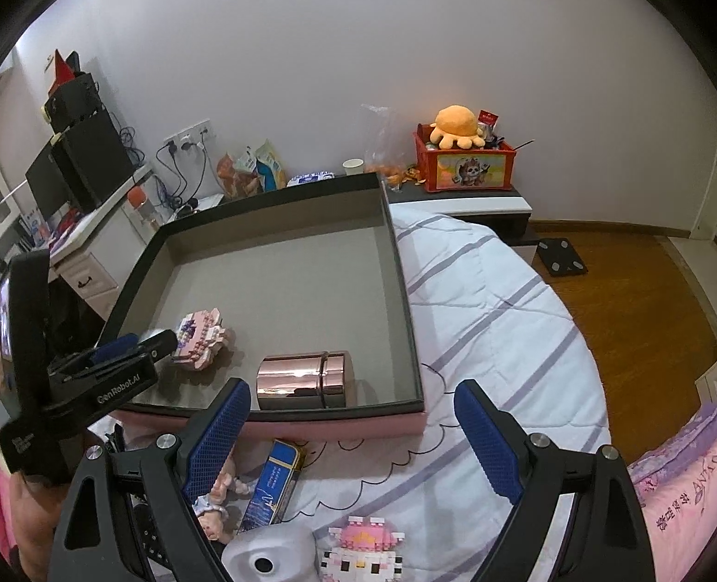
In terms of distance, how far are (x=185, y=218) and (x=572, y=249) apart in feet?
5.21

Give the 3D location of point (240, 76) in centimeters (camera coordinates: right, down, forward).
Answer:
(-41.7, -78.8, 75.2)

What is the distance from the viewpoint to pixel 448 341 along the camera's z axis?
201 millimetres

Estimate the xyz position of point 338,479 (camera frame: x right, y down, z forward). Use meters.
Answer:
(-0.012, 0.117, 0.149)

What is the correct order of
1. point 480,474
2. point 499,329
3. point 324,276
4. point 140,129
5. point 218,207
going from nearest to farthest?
1. point 480,474
2. point 499,329
3. point 324,276
4. point 218,207
5. point 140,129

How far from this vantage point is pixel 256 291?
26.4 cm

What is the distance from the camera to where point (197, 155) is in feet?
3.12

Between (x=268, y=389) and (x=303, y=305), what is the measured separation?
10.4 centimetres

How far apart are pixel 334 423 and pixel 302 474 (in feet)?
0.19

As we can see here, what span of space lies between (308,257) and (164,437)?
0.770 ft

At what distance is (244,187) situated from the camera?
3.209ft

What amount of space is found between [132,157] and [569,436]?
1530 millimetres

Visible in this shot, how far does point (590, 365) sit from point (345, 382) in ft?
0.64

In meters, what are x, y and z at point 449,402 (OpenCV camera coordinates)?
(0.060, 0.073, 0.172)

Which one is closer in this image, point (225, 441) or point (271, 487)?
point (225, 441)

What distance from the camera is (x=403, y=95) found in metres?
0.85

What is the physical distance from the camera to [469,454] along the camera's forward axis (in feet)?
0.48

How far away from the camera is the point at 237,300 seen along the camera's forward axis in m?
0.26

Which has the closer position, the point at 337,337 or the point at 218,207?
the point at 337,337

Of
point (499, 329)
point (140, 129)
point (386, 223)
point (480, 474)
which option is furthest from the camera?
point (140, 129)

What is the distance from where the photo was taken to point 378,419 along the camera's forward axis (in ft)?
0.43

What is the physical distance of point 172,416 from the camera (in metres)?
0.14

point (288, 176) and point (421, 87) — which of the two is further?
point (288, 176)
